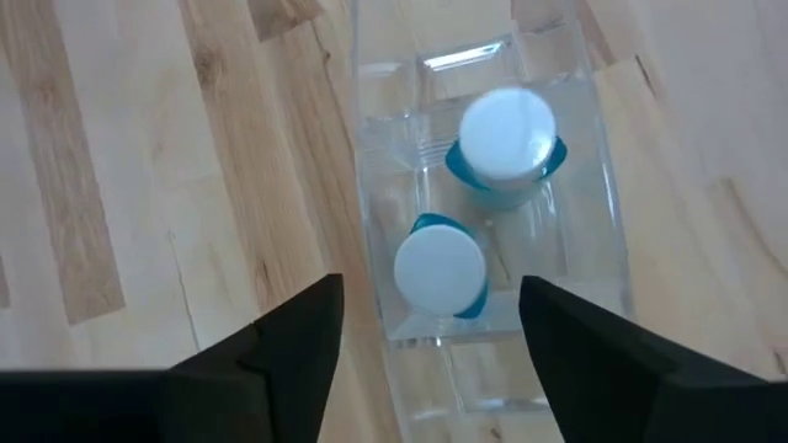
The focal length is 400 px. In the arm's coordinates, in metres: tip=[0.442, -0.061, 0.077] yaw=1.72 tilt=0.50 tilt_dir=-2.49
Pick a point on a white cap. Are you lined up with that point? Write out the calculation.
White cap: at (438, 262)
Spot straight below the gripper: (433, 291)
Gap right in the picture: about 0.003 m
Gap up in the picture: about 0.008 m
Picture right, in the arm's axes = (cos(yaw), sin(yaw)) = (cos(1.72), sin(1.72)) = (-0.149, 0.989)
Picture up, in the arm's axes = (-sin(yaw), cos(yaw)) = (-0.989, -0.149)
Move = gap right * picture right + gap up * picture up = 0.003 * (-0.149, 0.989) + 0.008 * (-0.989, -0.149) = (-0.008, 0.002) m
New position = tip + move = (0.442, -0.061) + (-0.008, 0.002) = (0.434, -0.059) m
Distance to move = sqrt((-0.008)^2 + 0.002^2) = 0.008 m
Lined up (within 0.02 m)? 0.008 < 0.02, so yes
